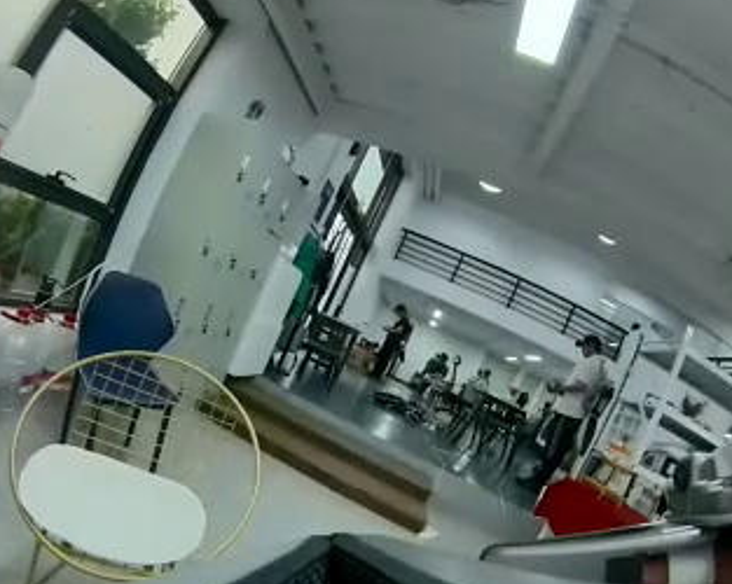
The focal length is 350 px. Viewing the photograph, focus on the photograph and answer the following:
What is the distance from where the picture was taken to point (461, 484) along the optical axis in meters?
2.522

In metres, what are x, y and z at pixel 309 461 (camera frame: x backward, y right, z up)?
(-2.097, -0.353, -1.101)

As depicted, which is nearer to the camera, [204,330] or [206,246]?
[206,246]

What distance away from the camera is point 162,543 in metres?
0.492

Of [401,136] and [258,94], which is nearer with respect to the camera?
[258,94]

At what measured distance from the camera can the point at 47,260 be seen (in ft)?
5.346

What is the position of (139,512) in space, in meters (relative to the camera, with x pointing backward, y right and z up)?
(-0.534, -0.460, -0.437)

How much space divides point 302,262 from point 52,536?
3109 millimetres

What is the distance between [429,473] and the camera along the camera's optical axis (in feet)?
8.460

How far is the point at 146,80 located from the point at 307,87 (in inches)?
53.87

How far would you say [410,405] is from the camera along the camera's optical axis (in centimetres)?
436.4

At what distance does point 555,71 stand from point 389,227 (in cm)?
342.4

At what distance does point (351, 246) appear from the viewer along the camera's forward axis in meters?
4.925

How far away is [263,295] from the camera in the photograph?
262.6 cm

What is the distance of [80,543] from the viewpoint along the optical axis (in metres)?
0.379

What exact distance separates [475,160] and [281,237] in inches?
66.38

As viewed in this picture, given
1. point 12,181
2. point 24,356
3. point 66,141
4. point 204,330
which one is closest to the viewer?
point 24,356

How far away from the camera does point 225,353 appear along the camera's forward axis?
2.412 metres

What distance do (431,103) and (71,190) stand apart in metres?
2.536

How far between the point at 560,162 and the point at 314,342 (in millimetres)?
2823

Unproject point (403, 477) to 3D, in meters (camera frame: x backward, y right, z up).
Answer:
(-2.301, 0.297, -1.315)

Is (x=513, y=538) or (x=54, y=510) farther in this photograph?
(x=513, y=538)

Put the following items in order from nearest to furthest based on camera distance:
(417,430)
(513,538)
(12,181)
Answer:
(12,181) < (513,538) < (417,430)
